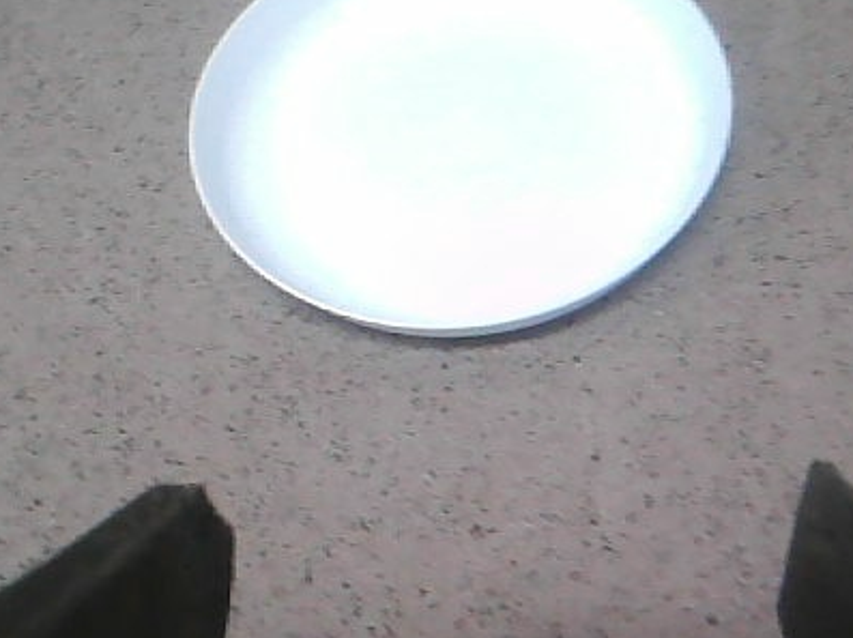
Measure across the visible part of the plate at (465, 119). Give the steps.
Physical span ≈ 18.3 cm
Edges: (190, 126), (731, 126)
Apparent span = 731 - 190 = 541 px
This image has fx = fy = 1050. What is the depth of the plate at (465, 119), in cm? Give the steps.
Depth = focal length · physical span / apparent span = 1050 · 18.3 / 541 = 35.5 cm
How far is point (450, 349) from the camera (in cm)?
33.2
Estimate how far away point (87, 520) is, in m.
0.309
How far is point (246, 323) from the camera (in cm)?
34.2
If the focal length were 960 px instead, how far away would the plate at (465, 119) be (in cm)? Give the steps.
Depth = focal length · physical span / apparent span = 960 · 18.3 / 541 = 32.5 cm
